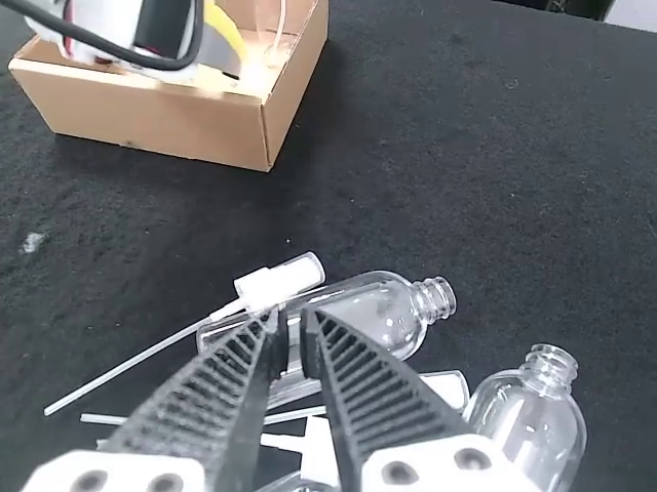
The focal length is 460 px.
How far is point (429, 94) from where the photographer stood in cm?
31.0

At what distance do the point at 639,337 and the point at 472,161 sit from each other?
0.125 meters

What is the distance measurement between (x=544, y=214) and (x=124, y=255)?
22.8 cm

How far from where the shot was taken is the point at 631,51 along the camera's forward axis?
1.096 feet

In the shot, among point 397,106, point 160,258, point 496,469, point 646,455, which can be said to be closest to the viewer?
point 496,469

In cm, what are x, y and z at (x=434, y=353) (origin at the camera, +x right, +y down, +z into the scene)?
(5.2, 5.2, 21.6)

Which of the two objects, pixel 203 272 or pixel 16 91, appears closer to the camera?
pixel 203 272

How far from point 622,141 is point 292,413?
252 mm

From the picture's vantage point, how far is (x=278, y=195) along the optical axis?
26.7 centimetres

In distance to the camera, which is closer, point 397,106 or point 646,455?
point 646,455

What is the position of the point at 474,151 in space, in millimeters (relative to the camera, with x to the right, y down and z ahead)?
(92, -54, 282)

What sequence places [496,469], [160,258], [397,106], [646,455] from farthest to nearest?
[397,106]
[160,258]
[646,455]
[496,469]

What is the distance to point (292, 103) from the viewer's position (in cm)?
29.0

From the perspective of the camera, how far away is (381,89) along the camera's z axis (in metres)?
0.313

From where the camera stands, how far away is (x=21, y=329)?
228mm

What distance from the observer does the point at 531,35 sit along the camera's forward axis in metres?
0.344

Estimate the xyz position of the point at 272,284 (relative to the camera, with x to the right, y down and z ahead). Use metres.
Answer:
(-0.023, 0.021, 0.219)

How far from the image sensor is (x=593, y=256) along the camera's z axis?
0.242 metres

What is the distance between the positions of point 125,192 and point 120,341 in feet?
0.298

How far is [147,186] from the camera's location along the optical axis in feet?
0.889

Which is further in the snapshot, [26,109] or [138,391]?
[26,109]

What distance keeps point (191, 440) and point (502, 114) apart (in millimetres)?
281

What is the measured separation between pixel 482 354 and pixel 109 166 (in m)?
0.232
